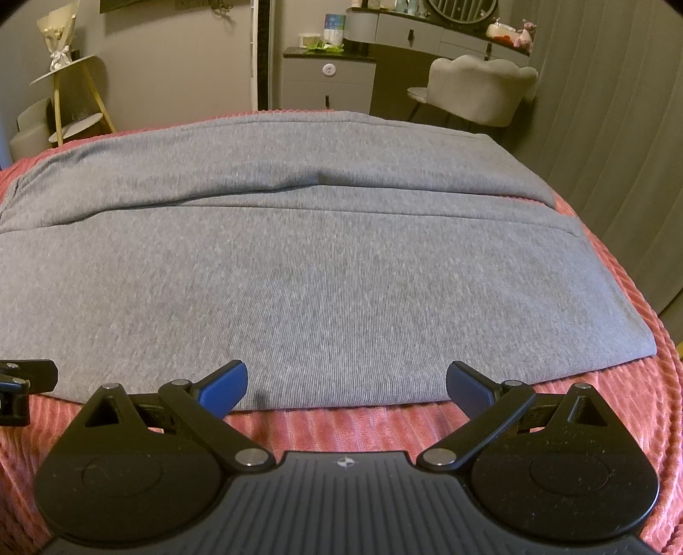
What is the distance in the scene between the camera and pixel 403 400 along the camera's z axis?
18.7 cm

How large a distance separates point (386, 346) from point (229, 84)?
1.918 metres

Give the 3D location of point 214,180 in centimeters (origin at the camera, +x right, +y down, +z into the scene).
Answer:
(-13.9, -11.7, 30.0)

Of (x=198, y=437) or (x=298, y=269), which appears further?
(x=298, y=269)

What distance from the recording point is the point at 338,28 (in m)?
1.235

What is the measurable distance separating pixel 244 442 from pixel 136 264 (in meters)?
0.238

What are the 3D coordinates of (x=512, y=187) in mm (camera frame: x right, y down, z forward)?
(233, -150, 395)

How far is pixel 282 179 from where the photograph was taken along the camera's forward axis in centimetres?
32.0

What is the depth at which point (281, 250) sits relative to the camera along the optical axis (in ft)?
0.859

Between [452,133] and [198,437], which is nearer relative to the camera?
[198,437]

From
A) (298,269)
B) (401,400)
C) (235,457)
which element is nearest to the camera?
(235,457)

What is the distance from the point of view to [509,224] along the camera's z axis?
336mm

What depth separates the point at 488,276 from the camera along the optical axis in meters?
0.270

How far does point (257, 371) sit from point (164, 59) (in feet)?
6.698

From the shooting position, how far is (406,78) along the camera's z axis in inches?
49.47

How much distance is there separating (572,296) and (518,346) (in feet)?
0.367

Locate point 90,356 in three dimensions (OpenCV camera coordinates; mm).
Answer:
(-190, 47, 176)

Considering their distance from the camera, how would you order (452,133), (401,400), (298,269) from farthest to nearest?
(452,133)
(298,269)
(401,400)

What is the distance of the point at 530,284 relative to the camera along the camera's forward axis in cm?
27.0

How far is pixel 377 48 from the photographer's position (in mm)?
1142

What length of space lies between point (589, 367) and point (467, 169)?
12.23 inches

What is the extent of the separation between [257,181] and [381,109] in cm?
134.8

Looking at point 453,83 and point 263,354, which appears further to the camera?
point 453,83
